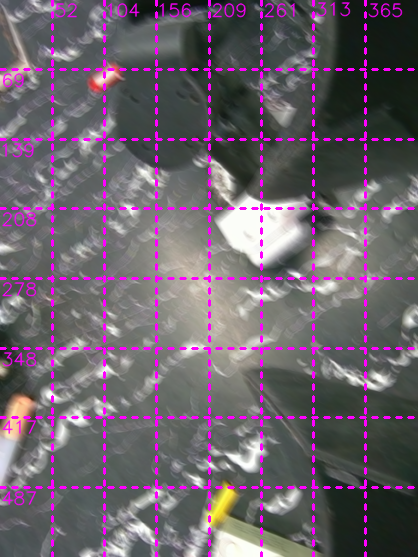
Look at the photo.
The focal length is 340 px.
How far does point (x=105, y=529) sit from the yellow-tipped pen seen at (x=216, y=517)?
Approximately 5.0 in.
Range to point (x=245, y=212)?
Somewhere near 8.6 in.
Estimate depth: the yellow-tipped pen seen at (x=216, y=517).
13.1 in or so.
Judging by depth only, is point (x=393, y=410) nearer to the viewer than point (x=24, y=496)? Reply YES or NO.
YES
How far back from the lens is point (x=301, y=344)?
Depth: 14.2 in.
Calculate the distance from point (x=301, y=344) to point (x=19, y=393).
Just about 13.5 in.
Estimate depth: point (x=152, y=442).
The camera is 14.6 in from point (x=152, y=442).
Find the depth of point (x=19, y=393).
16.4 in or so.
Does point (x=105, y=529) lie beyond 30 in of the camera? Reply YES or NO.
NO
